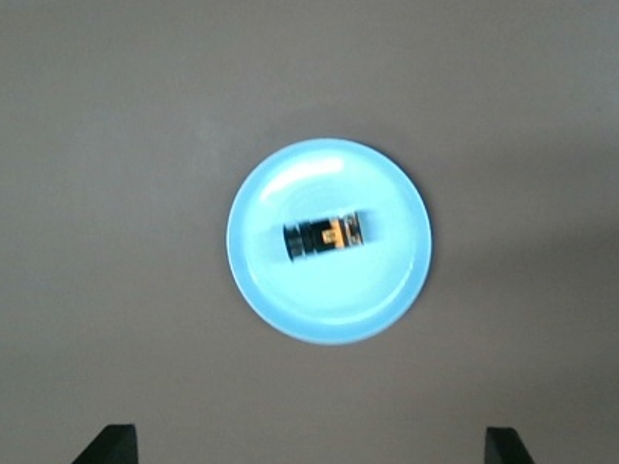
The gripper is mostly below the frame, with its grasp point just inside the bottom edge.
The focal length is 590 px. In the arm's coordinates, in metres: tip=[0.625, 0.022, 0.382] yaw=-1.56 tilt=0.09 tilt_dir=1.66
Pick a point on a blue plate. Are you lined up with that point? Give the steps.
Blue plate: at (336, 297)
Where the gripper would land: (377, 265)
Gap right in the picture ~ -0.039 m
Gap up in the picture ~ -0.031 m
Picture right, in the arm's axes = (cos(yaw), sin(yaw)) = (cos(-1.56), sin(-1.56)) = (0.011, -1.000)
Picture up, in the arm's axes = (-sin(yaw), cos(yaw)) = (1.000, 0.011)
Move = gap right * picture right + gap up * picture up = -0.039 * (0.011, -1.000) + (-0.031) * (1.000, 0.011) = (-0.031, 0.039) m
Target = tip + move = (0.625, 0.022) + (-0.031, 0.039) = (0.594, 0.061) m
Length of the move = sqrt((-0.031)**2 + 0.039**2) = 0.050 m
Lined up (within 0.02 m)? 0.050 >= 0.02, so no
